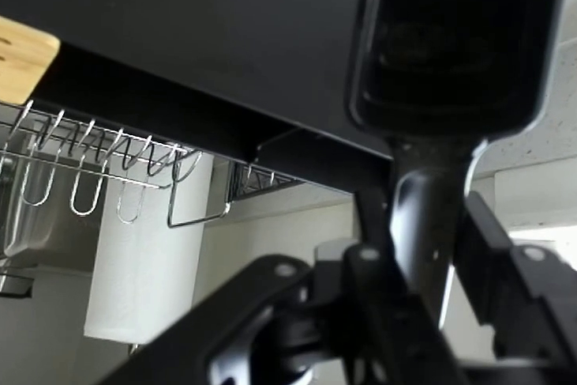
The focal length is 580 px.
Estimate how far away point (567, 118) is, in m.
0.49
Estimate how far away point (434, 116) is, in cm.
13.8
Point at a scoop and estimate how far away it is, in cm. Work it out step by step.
Position in the image: (458, 33)
Edges: (350, 75), (542, 106)
Apparent size = √((542 − 350)² + (106 − 75)²) = 194 px
Real size ≈ 4.5 cm
Distance from the camera = focal length × real size ÷ apparent size = 580 × 4.5 ÷ 194 = 13.5 cm
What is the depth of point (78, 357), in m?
1.37
